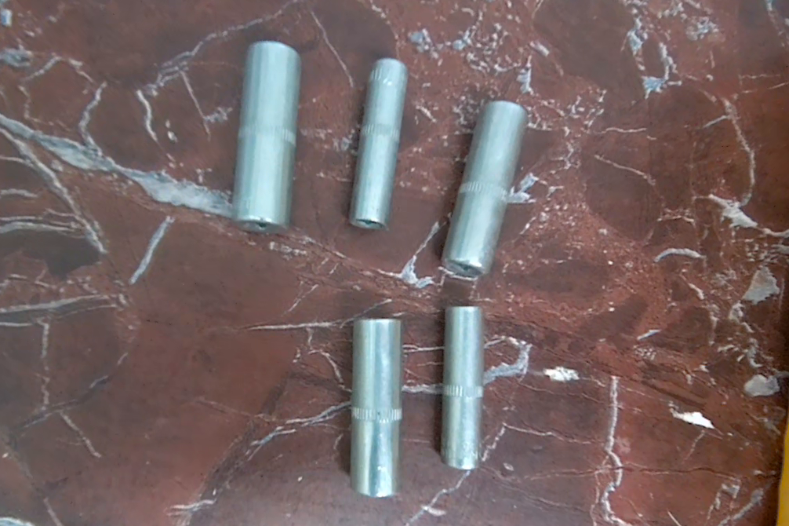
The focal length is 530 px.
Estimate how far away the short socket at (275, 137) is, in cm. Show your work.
True size ≈ 1.6 cm
Edge pixels: (238, 134), (296, 139)
Size in pixels = √((296 - 238)² + (139 - 134)²) = 58 px
Distance = focal length × true size / size in pixels = 530 × 1.6 / 58 = 14.6 cm
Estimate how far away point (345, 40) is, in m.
0.167
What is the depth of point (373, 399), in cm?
15.1
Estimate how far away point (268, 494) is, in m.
0.160
